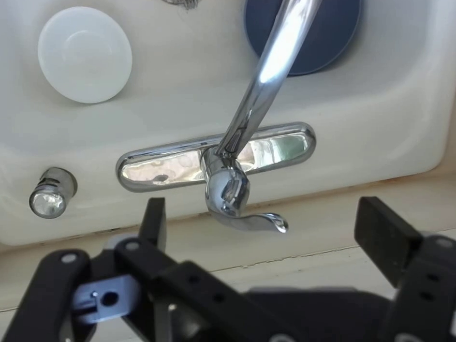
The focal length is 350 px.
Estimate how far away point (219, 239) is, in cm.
45.2
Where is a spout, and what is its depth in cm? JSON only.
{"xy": [268, 74], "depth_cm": 30.0}
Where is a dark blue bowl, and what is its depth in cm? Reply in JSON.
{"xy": [329, 37], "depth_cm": 53.0}
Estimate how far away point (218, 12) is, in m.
0.563
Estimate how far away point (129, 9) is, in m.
0.549
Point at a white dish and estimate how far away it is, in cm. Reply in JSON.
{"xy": [86, 54], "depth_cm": 53.5}
